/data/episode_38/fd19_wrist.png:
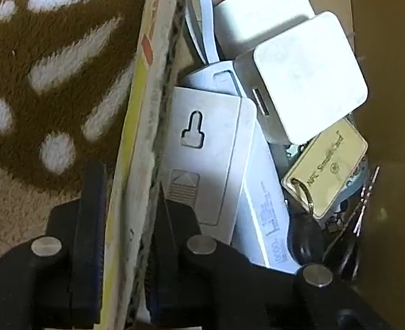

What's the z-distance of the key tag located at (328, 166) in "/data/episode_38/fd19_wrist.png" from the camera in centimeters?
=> 18 centimetres
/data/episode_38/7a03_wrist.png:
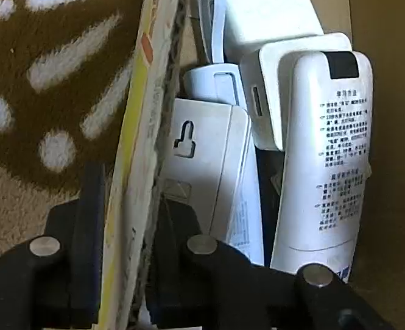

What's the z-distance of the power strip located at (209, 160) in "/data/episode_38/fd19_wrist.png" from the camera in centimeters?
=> 16 centimetres
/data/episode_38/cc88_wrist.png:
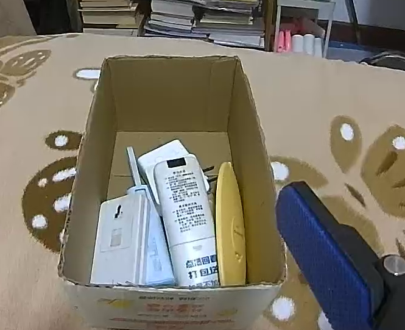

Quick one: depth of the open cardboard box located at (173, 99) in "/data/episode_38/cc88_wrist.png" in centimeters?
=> 42 centimetres
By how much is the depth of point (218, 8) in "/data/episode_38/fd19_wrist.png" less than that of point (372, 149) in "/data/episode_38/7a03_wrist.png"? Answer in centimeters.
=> 4 centimetres
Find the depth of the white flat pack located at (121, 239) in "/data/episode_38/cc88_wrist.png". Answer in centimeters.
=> 33 centimetres
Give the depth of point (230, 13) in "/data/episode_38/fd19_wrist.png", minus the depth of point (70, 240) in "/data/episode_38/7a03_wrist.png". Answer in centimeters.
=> 8 centimetres
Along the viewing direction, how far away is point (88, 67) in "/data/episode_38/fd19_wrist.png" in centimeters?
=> 17 centimetres
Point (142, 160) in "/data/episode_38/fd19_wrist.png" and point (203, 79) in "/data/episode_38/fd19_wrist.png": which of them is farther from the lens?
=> point (203, 79) in "/data/episode_38/fd19_wrist.png"
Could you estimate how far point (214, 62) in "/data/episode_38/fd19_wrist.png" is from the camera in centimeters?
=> 17 centimetres
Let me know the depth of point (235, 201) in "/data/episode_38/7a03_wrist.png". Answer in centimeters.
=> 16 centimetres
